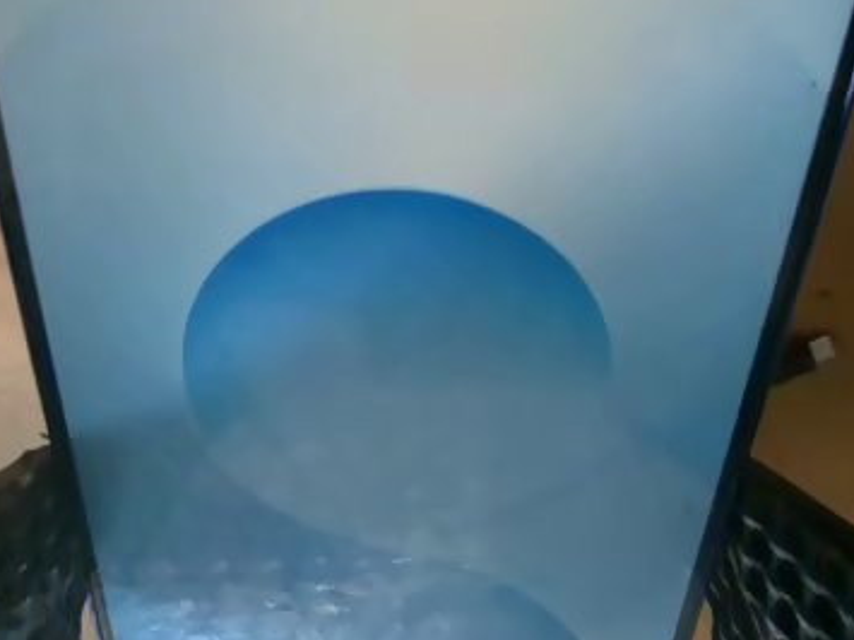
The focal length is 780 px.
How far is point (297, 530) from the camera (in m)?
0.09
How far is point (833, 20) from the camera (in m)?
0.06
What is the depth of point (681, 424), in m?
0.08
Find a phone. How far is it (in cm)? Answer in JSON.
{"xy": [414, 99], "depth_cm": 6.6}
